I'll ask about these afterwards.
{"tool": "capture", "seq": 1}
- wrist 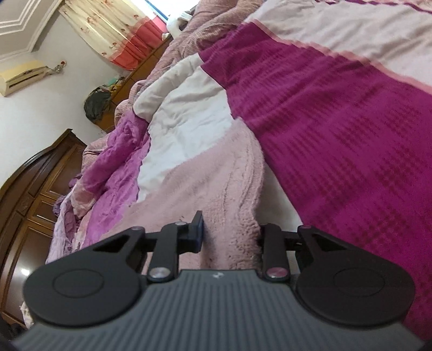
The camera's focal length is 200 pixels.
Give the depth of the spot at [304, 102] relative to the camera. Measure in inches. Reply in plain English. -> Estimated at 8.2 in.
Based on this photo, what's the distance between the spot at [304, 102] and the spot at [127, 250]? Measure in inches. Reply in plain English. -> I get 8.7 in.
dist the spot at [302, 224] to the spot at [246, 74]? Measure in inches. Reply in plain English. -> My estimate is 12.6 in.
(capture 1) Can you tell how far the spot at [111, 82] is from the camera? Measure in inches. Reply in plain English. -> Depth: 86.0 in.
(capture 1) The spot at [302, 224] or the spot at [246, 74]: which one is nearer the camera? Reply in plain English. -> The spot at [302, 224] is in front.
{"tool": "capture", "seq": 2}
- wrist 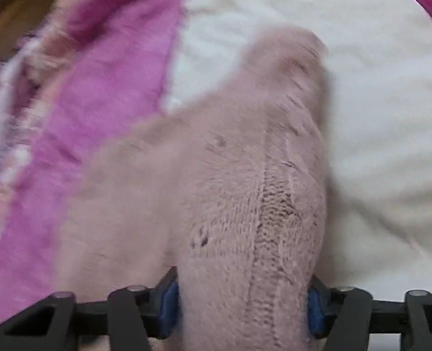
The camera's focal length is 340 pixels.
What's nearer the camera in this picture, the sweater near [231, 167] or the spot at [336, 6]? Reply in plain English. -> The sweater near [231, 167].
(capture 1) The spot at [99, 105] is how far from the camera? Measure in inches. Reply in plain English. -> About 81.8 in.
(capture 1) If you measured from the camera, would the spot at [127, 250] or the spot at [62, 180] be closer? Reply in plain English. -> Should be the spot at [127, 250].
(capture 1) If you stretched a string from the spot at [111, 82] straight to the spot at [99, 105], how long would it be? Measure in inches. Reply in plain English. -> It comes to 14.9 in.
